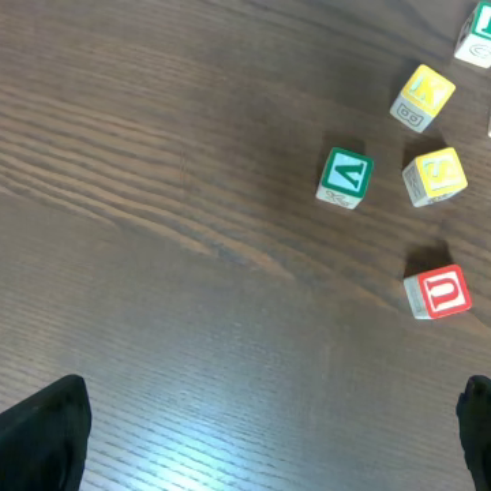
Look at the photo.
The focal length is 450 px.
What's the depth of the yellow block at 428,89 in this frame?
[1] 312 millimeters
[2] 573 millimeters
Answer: 1
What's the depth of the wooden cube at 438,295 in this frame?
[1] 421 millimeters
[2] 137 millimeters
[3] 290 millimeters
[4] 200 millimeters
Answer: 3
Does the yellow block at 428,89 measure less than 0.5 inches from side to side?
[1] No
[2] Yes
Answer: 1
